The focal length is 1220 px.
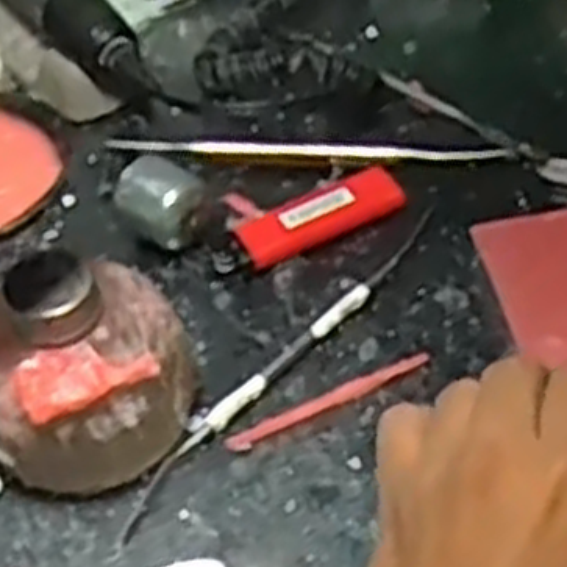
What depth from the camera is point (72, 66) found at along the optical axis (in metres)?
0.535

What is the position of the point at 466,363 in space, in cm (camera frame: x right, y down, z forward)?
(6.6, 2.9, 43.9)

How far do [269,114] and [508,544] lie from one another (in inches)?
10.71

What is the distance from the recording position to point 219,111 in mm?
541

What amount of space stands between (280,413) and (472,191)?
0.135 m

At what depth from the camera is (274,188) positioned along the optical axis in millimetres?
504

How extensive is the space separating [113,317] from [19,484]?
0.227ft

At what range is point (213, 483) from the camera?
16.20 inches

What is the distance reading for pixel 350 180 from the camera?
494 mm

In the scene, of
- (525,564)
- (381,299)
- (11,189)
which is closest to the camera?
(525,564)

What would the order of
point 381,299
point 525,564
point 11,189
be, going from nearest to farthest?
1. point 525,564
2. point 11,189
3. point 381,299

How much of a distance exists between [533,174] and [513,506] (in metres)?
0.213

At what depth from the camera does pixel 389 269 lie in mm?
467

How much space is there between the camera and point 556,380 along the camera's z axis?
36.0cm

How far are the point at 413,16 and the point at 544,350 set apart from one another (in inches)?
9.28

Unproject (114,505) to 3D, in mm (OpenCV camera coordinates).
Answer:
(-57, 74, 408)

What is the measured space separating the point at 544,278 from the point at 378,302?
6.2cm

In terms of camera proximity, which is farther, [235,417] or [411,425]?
[235,417]

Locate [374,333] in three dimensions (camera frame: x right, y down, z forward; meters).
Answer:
(0.034, 0.019, 0.452)

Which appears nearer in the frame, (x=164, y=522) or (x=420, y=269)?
(x=164, y=522)

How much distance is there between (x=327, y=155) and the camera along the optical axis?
0.505 m

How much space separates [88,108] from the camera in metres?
0.540

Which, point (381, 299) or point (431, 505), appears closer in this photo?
point (431, 505)
